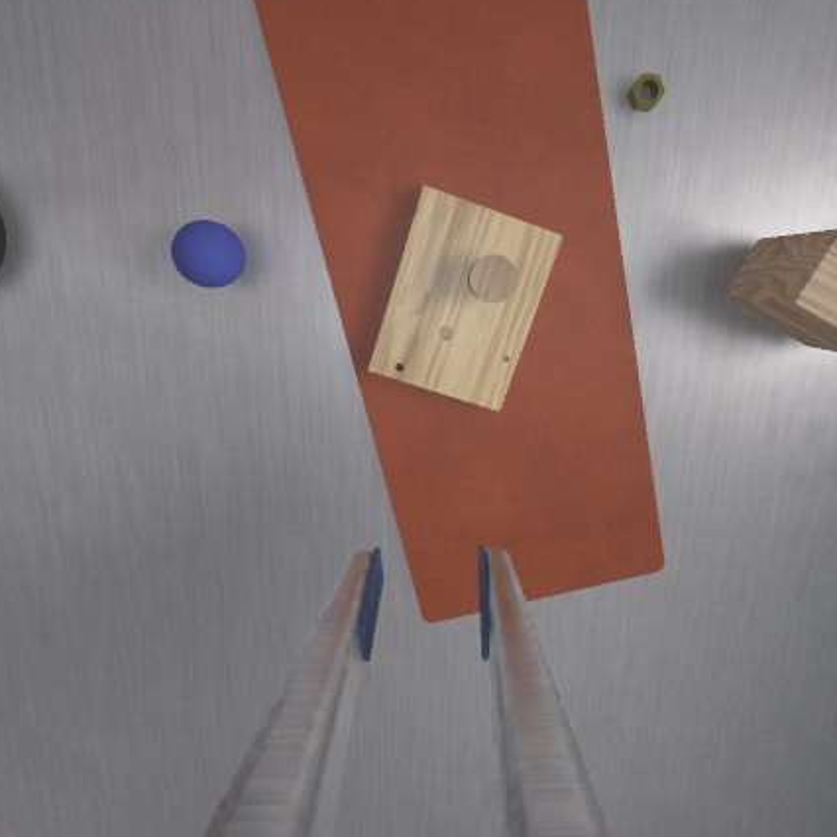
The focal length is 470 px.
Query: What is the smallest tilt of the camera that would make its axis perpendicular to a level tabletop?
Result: Roughly 17 deg
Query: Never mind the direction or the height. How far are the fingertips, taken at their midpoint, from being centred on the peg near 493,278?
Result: Roughly 3.4 in
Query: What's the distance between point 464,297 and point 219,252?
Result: Roughly 6.2 in
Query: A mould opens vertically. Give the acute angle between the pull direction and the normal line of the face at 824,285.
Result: Roughly 0 deg
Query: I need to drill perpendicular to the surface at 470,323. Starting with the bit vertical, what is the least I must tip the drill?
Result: Roughly 0 deg
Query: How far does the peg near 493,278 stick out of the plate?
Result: Roughly 0.8 in
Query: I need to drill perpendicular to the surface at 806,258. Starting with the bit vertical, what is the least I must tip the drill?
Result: Roughly 90 deg
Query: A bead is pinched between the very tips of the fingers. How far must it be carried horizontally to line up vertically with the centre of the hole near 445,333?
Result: Roughly 1.7 in
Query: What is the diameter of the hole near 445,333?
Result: Roughly 0.4 in
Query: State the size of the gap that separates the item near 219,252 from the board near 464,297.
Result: Roughly 3.8 in
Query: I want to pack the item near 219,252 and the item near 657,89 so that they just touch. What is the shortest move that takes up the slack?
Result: Roughly 10.8 in
